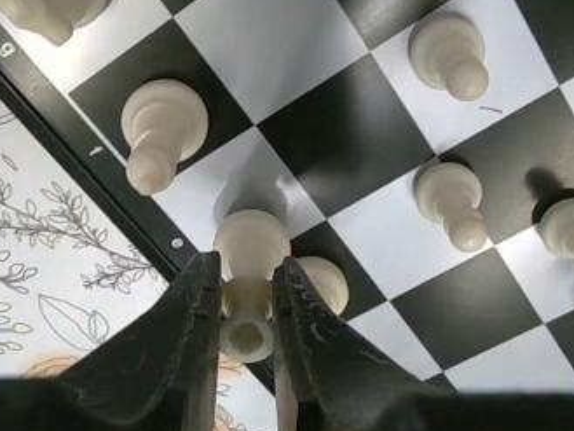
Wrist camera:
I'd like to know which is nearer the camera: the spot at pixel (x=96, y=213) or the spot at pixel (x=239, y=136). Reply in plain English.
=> The spot at pixel (x=239, y=136), it seems.
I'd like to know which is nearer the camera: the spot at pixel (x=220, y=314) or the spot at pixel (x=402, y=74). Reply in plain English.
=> The spot at pixel (x=220, y=314), it seems.
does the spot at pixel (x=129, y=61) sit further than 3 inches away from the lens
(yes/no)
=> yes
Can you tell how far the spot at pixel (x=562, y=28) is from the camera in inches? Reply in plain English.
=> 5.9 inches.
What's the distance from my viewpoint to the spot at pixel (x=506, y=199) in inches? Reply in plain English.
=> Close to 6.8 inches.
